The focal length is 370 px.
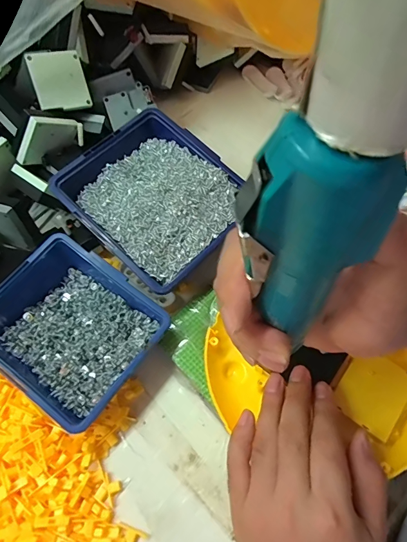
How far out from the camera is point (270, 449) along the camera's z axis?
0.248 m

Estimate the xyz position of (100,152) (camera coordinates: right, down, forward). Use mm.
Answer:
(-106, -122, 377)

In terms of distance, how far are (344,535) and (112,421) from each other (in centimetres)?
19.4

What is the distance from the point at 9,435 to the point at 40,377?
0.049m

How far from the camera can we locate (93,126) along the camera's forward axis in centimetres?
41.3

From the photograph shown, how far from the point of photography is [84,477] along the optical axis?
297 millimetres

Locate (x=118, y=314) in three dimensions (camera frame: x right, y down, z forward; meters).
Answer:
(-0.079, 0.040, 0.340)

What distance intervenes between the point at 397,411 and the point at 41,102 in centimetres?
44.1

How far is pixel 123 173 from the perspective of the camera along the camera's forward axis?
385 mm

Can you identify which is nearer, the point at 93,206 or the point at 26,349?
the point at 26,349

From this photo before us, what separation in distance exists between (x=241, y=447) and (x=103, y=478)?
12.5cm

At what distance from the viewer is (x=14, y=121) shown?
1.259 feet

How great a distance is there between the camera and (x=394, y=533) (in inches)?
10.97

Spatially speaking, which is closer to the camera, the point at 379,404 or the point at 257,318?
the point at 257,318

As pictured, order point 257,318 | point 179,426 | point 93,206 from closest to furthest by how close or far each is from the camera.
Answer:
point 257,318
point 179,426
point 93,206

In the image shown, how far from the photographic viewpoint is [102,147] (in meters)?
0.377

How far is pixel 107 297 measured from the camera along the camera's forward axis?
13.74 inches

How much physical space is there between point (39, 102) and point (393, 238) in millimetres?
389

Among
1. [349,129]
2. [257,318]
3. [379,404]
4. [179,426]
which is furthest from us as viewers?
[179,426]

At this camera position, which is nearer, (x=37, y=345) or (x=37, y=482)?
(x=37, y=482)

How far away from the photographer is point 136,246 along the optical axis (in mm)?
337

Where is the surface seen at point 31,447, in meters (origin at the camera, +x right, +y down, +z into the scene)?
(-0.139, 0.143, 0.296)

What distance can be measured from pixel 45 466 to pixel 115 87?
0.391 meters
